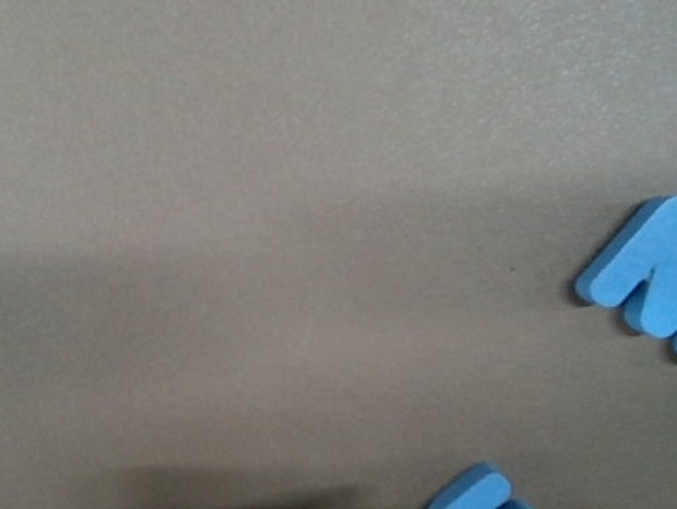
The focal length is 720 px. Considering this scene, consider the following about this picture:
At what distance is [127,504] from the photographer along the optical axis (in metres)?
0.174

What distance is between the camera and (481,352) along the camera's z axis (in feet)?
0.593

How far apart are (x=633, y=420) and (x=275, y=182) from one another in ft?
0.354

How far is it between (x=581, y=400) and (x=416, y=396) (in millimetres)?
42

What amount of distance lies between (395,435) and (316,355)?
29mm

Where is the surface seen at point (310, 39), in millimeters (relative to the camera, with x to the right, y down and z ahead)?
(-7, -49, 168)

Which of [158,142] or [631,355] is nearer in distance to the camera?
[158,142]

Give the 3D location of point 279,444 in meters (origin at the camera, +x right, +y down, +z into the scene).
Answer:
(-0.015, 0.047, 0.177)

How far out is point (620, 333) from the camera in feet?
0.607

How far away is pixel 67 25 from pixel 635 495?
7.12 inches

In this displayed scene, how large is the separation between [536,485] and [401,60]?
0.363 feet

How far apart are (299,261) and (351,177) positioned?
23mm

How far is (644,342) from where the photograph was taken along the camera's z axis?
186mm

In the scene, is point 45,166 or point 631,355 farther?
point 631,355

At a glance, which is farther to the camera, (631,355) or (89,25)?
(631,355)

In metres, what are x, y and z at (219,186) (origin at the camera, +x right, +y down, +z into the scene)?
(-0.028, -0.016, 0.168)

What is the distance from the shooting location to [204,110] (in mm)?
166

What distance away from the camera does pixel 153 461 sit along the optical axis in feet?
0.568

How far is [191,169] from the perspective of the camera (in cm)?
16.7

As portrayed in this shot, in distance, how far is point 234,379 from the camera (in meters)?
0.174

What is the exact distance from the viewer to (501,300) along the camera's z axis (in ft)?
0.591
